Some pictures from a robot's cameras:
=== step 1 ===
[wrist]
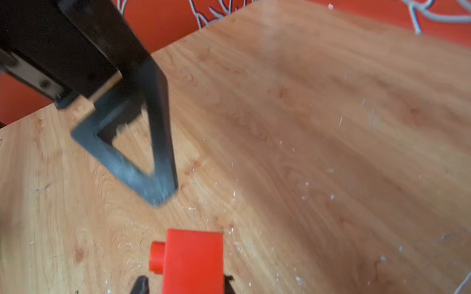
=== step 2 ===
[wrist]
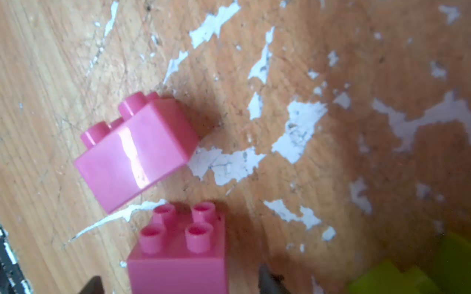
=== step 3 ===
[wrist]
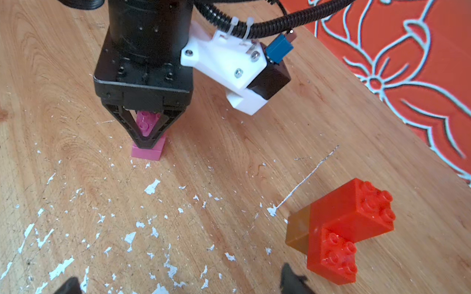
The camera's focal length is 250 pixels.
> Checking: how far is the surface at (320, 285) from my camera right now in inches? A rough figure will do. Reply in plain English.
From where the picture was taken, the surface at (320, 285) is about 11 inches away.
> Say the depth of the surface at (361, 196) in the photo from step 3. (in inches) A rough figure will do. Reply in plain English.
Looking through the camera, the surface at (361, 196) in the photo from step 3 is about 9 inches away.
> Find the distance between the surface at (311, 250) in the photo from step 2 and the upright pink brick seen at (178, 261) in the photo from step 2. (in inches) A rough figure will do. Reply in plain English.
As the crow flies, the surface at (311, 250) in the photo from step 2 to the upright pink brick seen at (178, 261) in the photo from step 2 is 2 inches.
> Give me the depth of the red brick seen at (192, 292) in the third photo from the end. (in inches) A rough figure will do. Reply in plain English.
Looking through the camera, the red brick seen at (192, 292) in the third photo from the end is about 3 inches away.
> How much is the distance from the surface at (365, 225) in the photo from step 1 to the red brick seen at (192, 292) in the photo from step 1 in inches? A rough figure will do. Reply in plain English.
The distance from the surface at (365, 225) in the photo from step 1 to the red brick seen at (192, 292) in the photo from step 1 is 9 inches.
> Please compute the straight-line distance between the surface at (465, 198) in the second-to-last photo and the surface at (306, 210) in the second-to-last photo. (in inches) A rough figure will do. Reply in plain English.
The actual distance between the surface at (465, 198) in the second-to-last photo and the surface at (306, 210) in the second-to-last photo is close to 2 inches.
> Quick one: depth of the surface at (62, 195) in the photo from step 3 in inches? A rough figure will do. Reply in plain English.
Relative to the camera, the surface at (62, 195) in the photo from step 3 sits at a depth of 8 inches.
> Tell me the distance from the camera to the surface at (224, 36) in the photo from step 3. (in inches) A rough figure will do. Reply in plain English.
Looking through the camera, the surface at (224, 36) in the photo from step 3 is about 8 inches away.
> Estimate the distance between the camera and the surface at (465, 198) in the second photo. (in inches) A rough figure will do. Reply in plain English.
The estimated depth of the surface at (465, 198) in the second photo from the camera is 4 inches.
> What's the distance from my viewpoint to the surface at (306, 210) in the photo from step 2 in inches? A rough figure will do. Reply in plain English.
The distance between the lens and the surface at (306, 210) in the photo from step 2 is 4 inches.
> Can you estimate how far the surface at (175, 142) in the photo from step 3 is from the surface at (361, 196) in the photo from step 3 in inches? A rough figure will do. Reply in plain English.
Straight-line distance, the surface at (361, 196) in the photo from step 3 to the surface at (175, 142) in the photo from step 3: 7 inches.
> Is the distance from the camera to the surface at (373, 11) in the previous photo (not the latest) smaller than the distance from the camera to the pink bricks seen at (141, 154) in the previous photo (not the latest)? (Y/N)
N.
